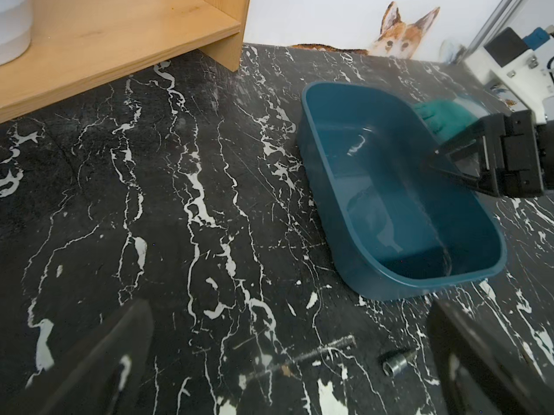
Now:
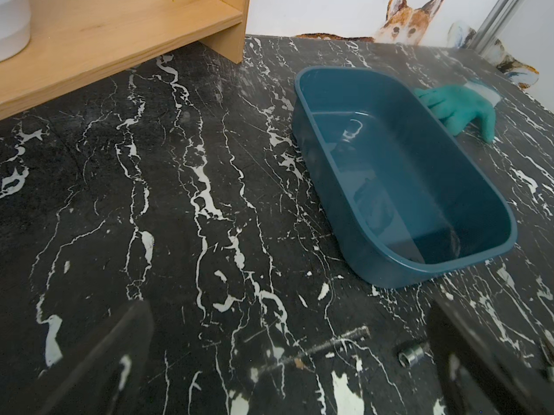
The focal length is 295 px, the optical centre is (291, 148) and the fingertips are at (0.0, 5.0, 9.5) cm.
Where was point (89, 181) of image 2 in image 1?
[84, 185]
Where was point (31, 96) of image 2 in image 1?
[29, 101]
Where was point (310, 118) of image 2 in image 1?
[314, 131]
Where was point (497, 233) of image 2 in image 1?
[488, 254]
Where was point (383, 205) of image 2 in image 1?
[377, 219]
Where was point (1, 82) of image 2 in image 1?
[0, 87]
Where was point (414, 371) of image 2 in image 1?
[397, 380]
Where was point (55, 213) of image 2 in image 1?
[49, 217]
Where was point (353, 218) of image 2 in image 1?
[345, 230]
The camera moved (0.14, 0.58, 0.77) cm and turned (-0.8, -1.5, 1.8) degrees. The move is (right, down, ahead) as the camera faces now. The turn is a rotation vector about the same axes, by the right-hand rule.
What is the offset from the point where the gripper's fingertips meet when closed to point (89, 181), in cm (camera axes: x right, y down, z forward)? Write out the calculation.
In image 1: (84, 185)
Lens distortion: small
Corrected for the turn = (84, 185) rotated by (0.8, 1.5, -1.8) degrees = (97, 186)
Shift in x = 97 - 89 = 8 px, too small to triangulate
Depth ≈ 26.2 cm
Right of the camera = (x - centre x) × depth / focal length = (89 - 291) × 26.2 / 295 = -17.9 cm
Down from the camera = (y - centre y) × depth / focal length = (181 - 148) × 26.2 / 295 = 2.9 cm
Offset = (right, down, depth) - fingertips = (-17.9, 2.9, 26.2) - (0.0, 5.0, 9.5) = (-17.9, -2.1, 16.7) cm
Between the fingers? no
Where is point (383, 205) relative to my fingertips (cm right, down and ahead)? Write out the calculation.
In image 1: (377, 219)
Lens distortion: small
Corrected for the turn = (377, 219) rotated by (0.8, 1.5, -1.8) degrees = (387, 212)
Shift in y = 212 - 205 = 7 px, too small to triangulate
Depth ≈ 32.0 cm
Right of the camera ≈ 10.0 cm
Down from the camera ≈ 5.8 cm
Offset = (right, down, depth) - fingertips = (10.0, 5.8, 32.0) - (0.0, 5.0, 9.5) = (10.0, 0.8, 22.5) cm
Between the fingers? no
